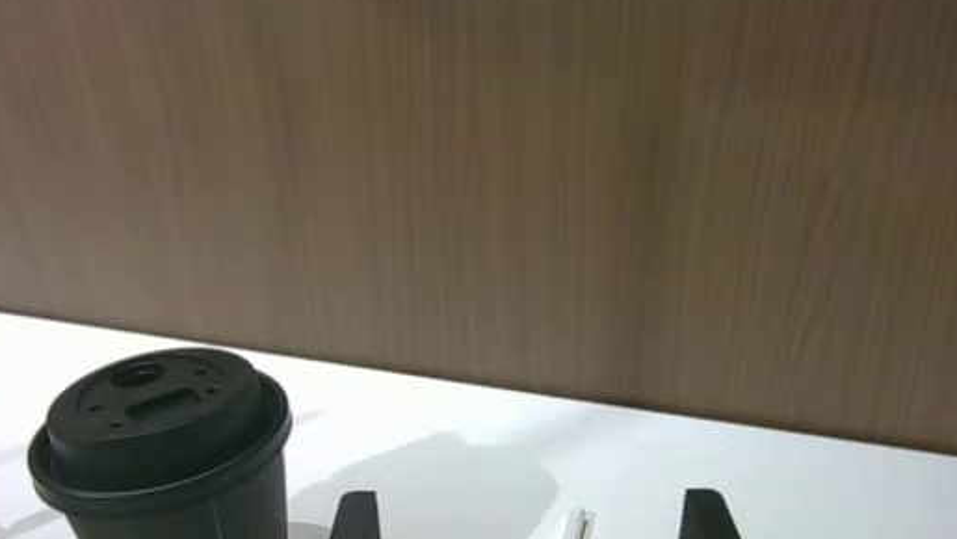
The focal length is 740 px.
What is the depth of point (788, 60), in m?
0.339
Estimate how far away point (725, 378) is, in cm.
42.5
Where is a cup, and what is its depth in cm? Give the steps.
Position in the image: (157, 452)
Edge pixels: (45, 501), (285, 508)
Size in pixels = sqrt((285 - 45)^2 + (508 - 501)^2) = 240 px
Actual size ≈ 8.1 cm
Depth = focal length * actual size / size in pixels = 740 * 8.1 / 240 = 25.0 cm
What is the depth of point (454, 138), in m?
0.421
